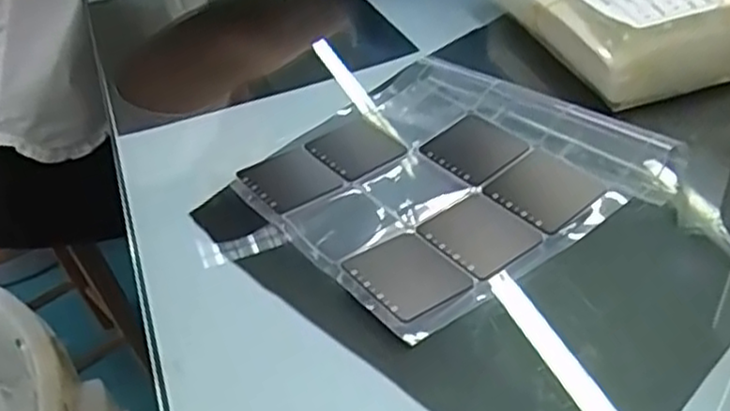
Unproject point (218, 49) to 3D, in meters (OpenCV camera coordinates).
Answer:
(-0.157, -0.167, 0.767)

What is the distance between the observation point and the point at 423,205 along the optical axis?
16.72 inches

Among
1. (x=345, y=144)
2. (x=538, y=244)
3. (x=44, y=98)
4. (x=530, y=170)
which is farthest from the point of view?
(x=44, y=98)

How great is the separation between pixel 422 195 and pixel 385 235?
0.139 ft

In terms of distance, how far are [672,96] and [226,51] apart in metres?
0.461

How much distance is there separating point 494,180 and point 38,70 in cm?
57.0

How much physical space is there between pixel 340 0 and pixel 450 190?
44.9 centimetres

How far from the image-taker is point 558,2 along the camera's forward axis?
529 mm

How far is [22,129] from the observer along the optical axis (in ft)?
2.656

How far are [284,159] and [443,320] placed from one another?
0.179 meters

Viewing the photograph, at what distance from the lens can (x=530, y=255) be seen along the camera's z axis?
0.393 metres

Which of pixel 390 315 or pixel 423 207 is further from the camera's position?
pixel 423 207

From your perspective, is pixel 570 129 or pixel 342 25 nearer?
pixel 570 129

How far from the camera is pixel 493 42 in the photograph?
63.1 centimetres

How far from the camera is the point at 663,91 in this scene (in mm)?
492

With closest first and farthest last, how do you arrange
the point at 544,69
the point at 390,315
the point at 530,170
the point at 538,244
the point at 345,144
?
the point at 390,315
the point at 538,244
the point at 530,170
the point at 345,144
the point at 544,69

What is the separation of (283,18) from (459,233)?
0.464 metres

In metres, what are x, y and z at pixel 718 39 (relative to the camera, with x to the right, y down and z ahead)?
(0.236, -0.111, 0.480)

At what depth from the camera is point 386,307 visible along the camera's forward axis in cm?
36.1

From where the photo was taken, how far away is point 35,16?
757mm

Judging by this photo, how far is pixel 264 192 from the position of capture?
1.470 ft

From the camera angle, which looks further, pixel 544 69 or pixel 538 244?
pixel 544 69

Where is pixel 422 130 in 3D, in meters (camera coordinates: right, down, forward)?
(0.039, -0.051, 0.487)
